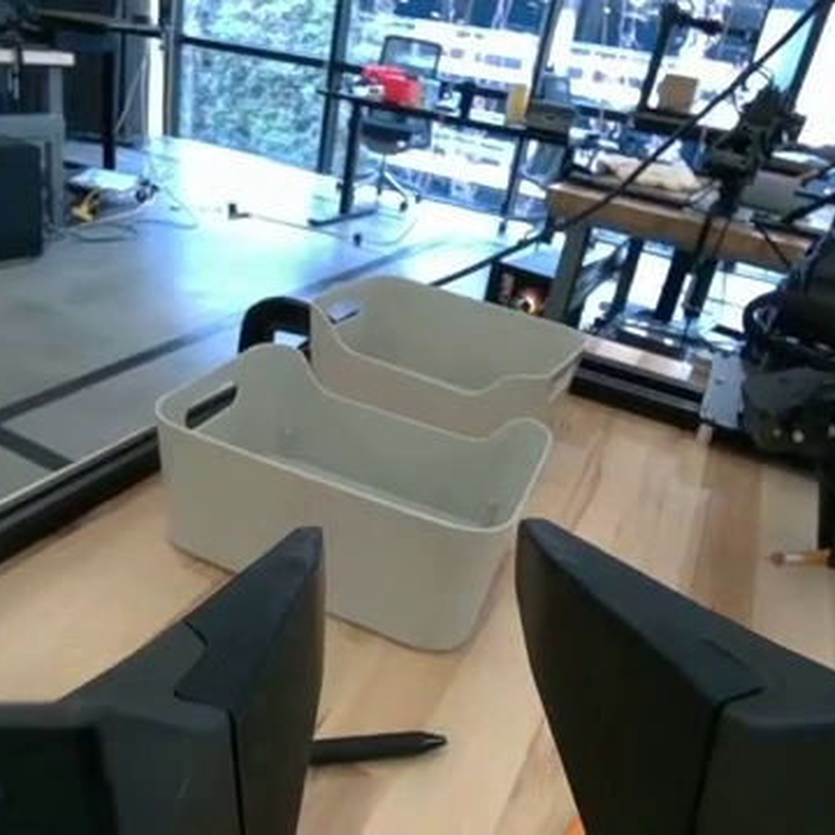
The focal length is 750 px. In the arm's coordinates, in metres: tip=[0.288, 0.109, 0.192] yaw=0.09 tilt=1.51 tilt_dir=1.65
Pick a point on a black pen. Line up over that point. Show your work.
Black pen: pixel (379, 745)
Going straight down, the gripper lands: below the picture
Offset right in the picture ≈ 0.032 m
Offset up in the picture ≈ 0.140 m
Picture right, in the arm's axes = (cos(yaw), sin(yaw)) = (cos(0.09), sin(0.09)) = (0.996, 0.090)
Picture up, in the arm's axes = (-sin(yaw), cos(yaw)) = (-0.090, 0.996)
Move = offset right × picture right + offset up × picture up = 0.032 × (0.996, 0.090) + 0.140 × (-0.090, 0.996) = (0.019, 0.142) m
Target = tip + move = (0.288, 0.109) + (0.019, 0.142) = (0.307, 0.251) m
Length of the move = √(0.019² + 0.142²) = 0.143 m
Lined up to begin with (within 0.02 m)? 0.143 ≥ 0.02, so no
